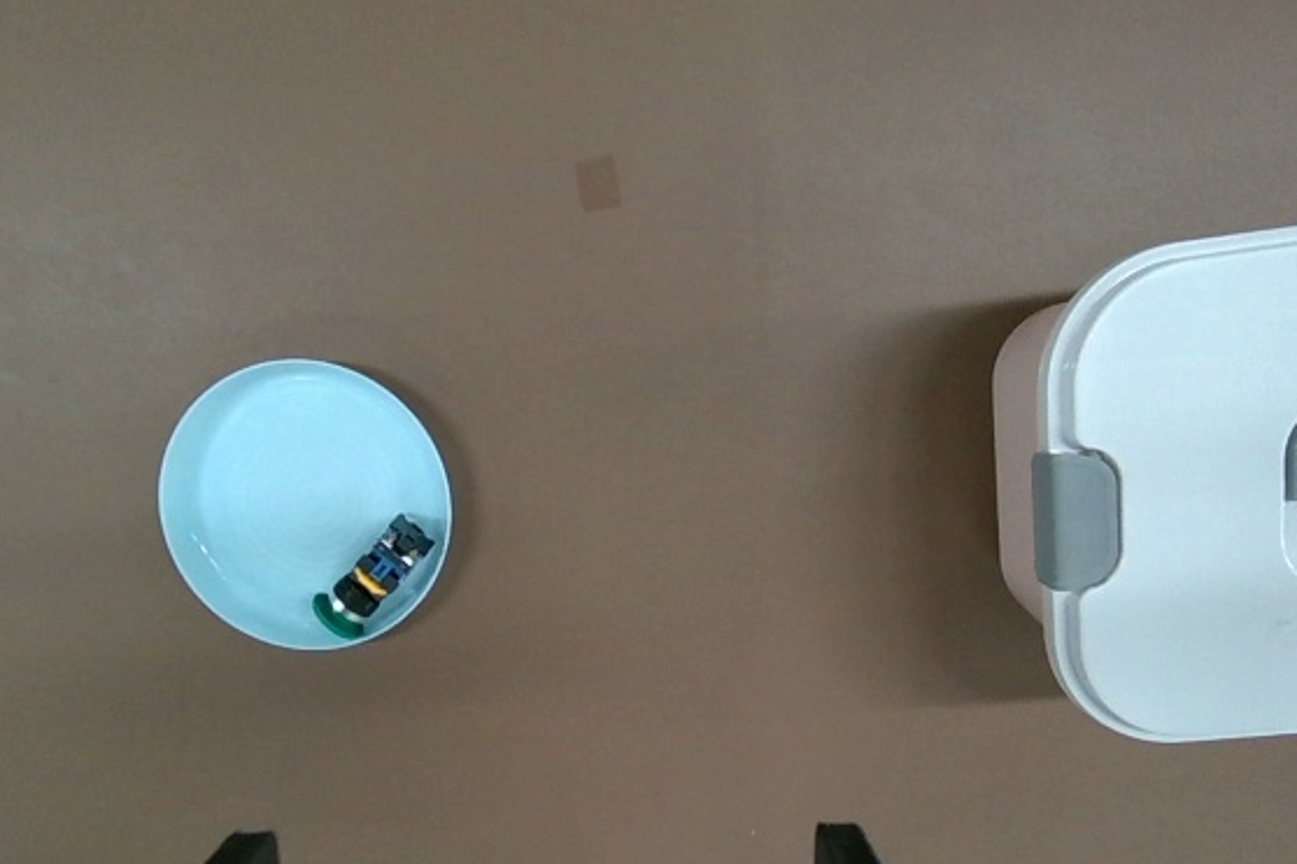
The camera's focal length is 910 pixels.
<question>Would you mind estimating how wide the light blue plate at (294, 457) is in mm?</question>
<answer>183 millimeters</answer>
<question>Width of the grey latch at (1076, 485) please. (in mm)</question>
<answer>36 millimeters</answer>
<question>Tell me how far into the scene the grey latch at (1076, 485) sits, measured from the camera. (in mm)</question>
<answer>410 millimeters</answer>
